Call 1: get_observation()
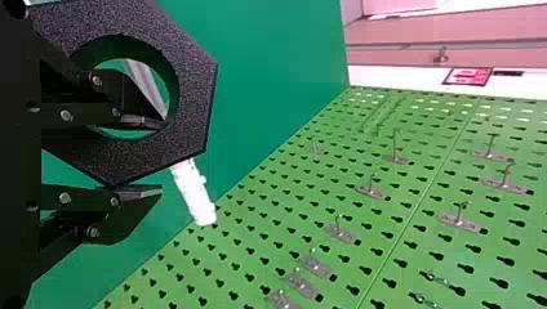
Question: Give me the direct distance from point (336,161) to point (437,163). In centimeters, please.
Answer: Measured point to point, point (336,161) and point (437,163) are 27.5 cm apart.

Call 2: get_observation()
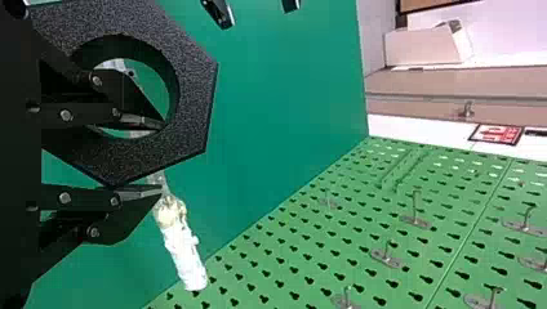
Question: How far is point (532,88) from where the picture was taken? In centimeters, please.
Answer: The scene depth at point (532,88) is 149.5 cm.

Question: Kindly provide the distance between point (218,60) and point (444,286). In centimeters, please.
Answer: The real-world distance between point (218,60) and point (444,286) is approximately 71.5 cm.

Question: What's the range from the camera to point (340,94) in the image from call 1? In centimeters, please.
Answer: Point (340,94) in the image from call 1 sits 120.4 cm from the camera.

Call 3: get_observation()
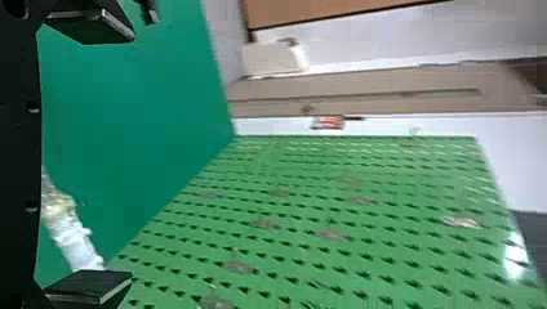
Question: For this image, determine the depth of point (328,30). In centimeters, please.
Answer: The distance from the camera to point (328,30) comes out to 272.7 cm.

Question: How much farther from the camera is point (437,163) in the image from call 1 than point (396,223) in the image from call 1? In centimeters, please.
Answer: The additional distance from the camera to point (437,163) in the image from call 1, beyond point (396,223) in the image from call 1, is 11.0 cm.

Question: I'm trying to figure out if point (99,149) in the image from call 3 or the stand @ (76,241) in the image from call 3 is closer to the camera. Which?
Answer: Between point (99,149) in the image from call 3 and the stand @ (76,241) in the image from call 3, the lens is nearest to the stand @ (76,241) in the image from call 3.

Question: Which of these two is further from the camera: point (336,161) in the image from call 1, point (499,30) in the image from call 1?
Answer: Between point (336,161) in the image from call 1 and point (499,30) in the image from call 1, the one lying at greater depth is point (499,30) in the image from call 1.

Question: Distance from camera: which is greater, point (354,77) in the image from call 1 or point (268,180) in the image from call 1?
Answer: Ranking point (354,77) in the image from call 1 and point (268,180) in the image from call 1 by depth, the farther comes out as point (354,77) in the image from call 1.

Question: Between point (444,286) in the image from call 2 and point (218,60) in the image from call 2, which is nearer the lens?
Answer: Between point (218,60) in the image from call 2 and point (444,286) in the image from call 2, the one more in the foreground is point (444,286) in the image from call 2.

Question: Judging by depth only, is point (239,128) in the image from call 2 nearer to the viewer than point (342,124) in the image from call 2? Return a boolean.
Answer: True

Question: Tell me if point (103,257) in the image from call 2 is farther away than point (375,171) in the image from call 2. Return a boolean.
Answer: False

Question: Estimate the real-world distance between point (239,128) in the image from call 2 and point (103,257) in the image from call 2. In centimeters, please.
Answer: Measured in 3D, the distance from point (239,128) in the image from call 2 to point (103,257) in the image from call 2 is 44.6 cm.

